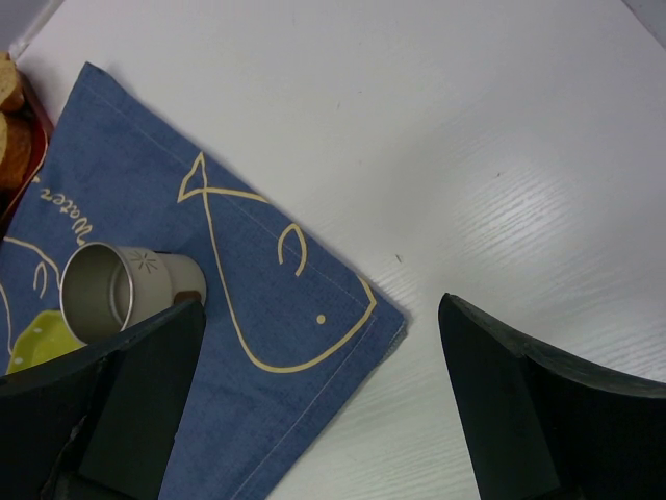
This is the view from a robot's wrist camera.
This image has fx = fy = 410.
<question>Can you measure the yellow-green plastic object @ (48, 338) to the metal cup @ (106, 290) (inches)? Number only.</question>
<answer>6.0</answer>
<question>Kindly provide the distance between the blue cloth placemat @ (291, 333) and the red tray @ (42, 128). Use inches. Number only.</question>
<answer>15.2</answer>
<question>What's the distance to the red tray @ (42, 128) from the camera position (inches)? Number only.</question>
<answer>18.0</answer>
